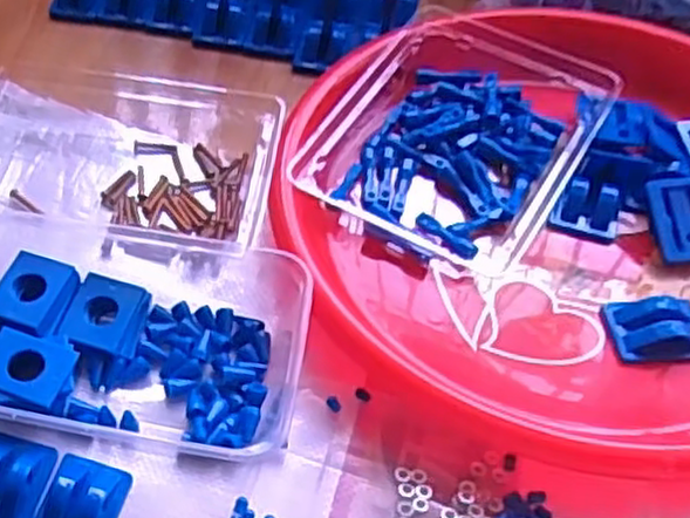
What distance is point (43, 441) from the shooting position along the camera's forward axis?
0.368 metres

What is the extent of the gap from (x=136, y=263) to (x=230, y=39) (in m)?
0.203

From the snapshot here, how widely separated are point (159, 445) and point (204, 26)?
31.5cm

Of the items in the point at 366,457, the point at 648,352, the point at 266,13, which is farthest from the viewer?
the point at 266,13

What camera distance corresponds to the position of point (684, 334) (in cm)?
44.0

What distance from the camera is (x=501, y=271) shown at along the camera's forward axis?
463 mm

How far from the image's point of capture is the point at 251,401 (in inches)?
15.32

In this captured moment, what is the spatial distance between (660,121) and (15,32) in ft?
1.339

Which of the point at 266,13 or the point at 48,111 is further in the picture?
the point at 266,13

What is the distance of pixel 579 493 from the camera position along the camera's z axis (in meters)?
0.384

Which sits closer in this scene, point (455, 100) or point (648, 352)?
point (648, 352)

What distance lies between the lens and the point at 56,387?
0.363 meters

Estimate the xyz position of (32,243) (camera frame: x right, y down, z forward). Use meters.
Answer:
(-0.170, -0.010, 0.435)

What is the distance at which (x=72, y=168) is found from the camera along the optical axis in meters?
0.485

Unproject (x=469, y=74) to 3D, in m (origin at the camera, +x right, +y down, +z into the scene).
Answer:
(0.069, -0.109, 0.544)

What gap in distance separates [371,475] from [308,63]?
29.3 centimetres

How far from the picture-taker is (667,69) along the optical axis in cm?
55.8

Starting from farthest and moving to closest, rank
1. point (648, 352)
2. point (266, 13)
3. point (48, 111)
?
1. point (266, 13)
2. point (48, 111)
3. point (648, 352)

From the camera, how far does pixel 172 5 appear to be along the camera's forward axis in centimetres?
58.5

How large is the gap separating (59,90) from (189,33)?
0.100 meters

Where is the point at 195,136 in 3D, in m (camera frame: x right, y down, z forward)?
(-0.093, -0.075, 0.513)

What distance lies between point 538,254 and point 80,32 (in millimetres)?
337
